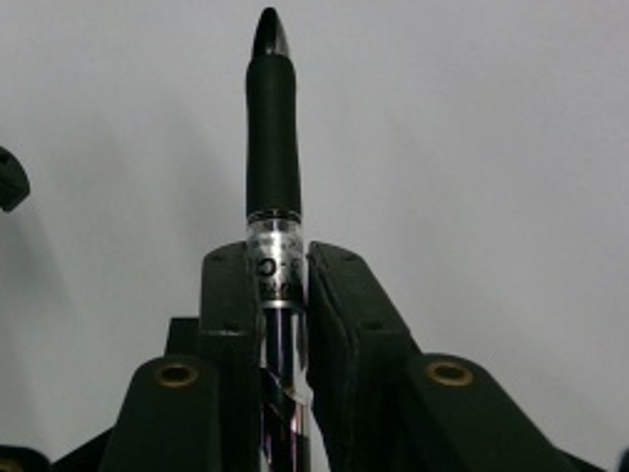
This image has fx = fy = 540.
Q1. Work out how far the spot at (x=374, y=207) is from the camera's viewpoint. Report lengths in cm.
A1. 19.7

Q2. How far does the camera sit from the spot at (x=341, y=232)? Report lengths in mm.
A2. 191

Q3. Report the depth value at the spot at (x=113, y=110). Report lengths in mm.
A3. 215

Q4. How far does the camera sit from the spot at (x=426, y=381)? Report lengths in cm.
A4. 6.9

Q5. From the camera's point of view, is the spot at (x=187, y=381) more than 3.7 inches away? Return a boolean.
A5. false

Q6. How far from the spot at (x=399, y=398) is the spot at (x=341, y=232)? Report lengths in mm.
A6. 123

